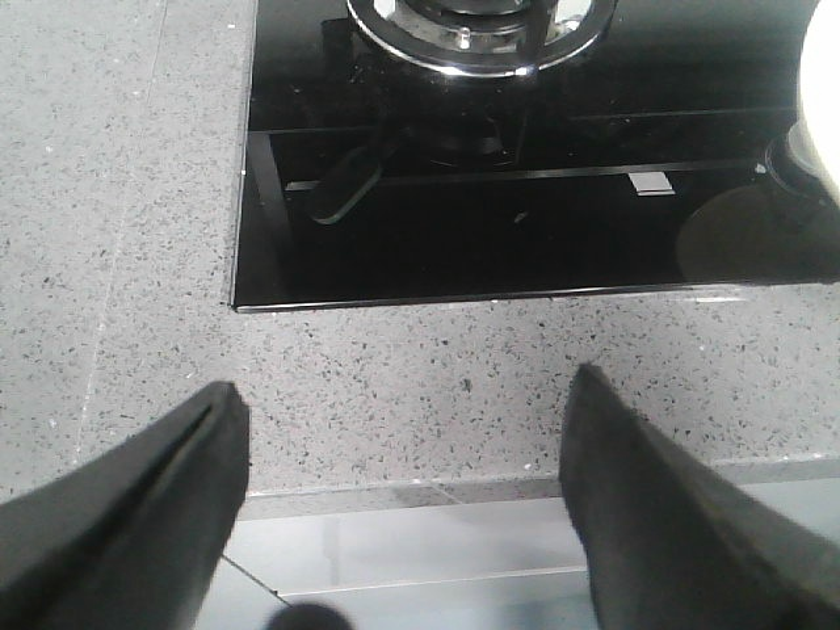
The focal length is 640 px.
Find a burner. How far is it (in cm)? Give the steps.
Position in the image: (456, 38)
Edges: (372, 38), (596, 38)
Apparent size = 596 - 372 = 224 px
True size ~ 13.8 cm
Depth = focal length * true size / apparent size = 640 * 13.8 / 224 = 39.4 cm
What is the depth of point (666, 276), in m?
0.319
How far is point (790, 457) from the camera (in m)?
0.276
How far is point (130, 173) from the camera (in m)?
0.349
